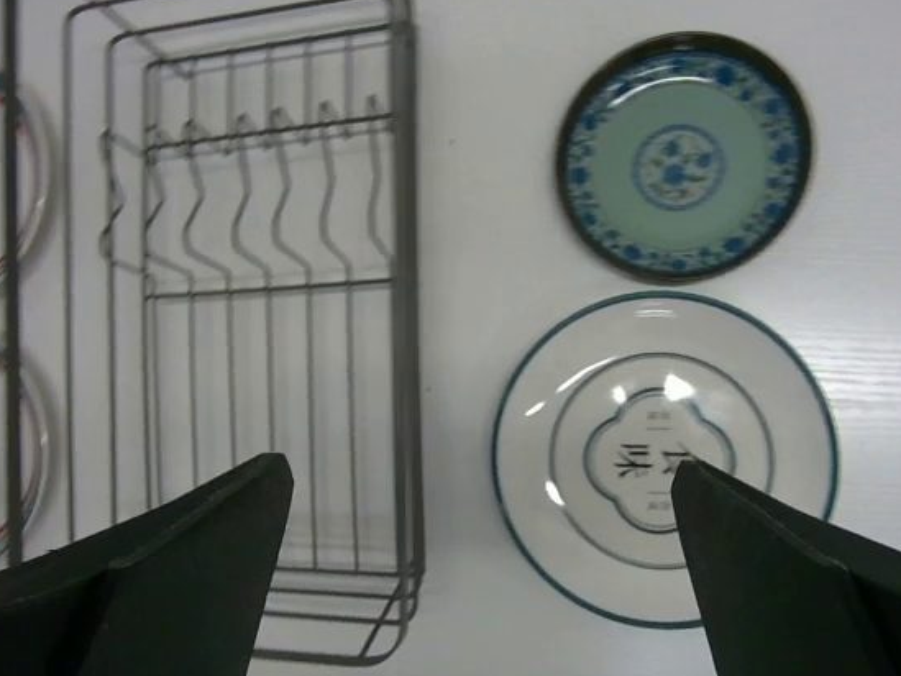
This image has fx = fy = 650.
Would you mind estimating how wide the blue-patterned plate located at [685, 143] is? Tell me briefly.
Probably around 14.9 cm.

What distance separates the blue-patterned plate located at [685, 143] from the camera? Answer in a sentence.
The camera is 39.6 cm from the blue-patterned plate located at [685, 143].

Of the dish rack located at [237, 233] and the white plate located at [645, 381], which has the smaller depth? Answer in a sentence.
The white plate is closer.

